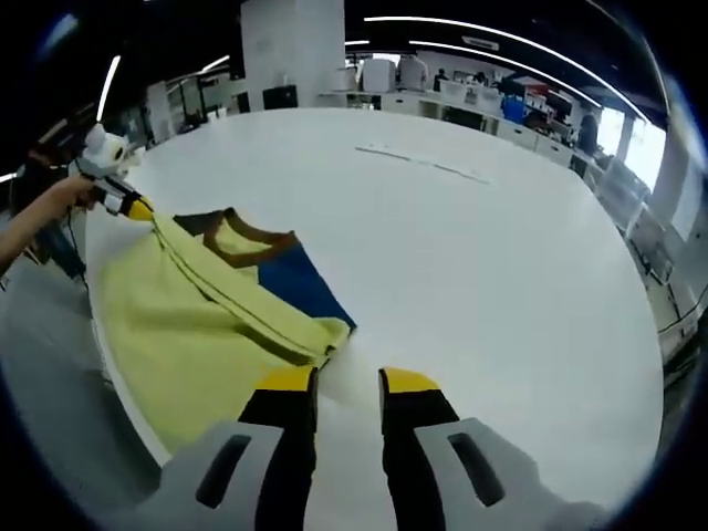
Prompt: From this vantage point, how far off is the spot at 480,206? No need to be exact. Say it as you would aloud.
Response: Thirty-one centimetres

Prompt: distance camera the spot at 441,368
No need to be exact. Say it as you would aloud.
Response: Fifteen centimetres

Prompt: Estimate depth: the spot at 184,206. No need to be exact. Say it as you would aloud.
Response: Thirty-four centimetres

Prompt: Give me the range from the camera to the spot at 545,202. No need to be exact. Say it as you would aloud.
Response: Thirty-three centimetres

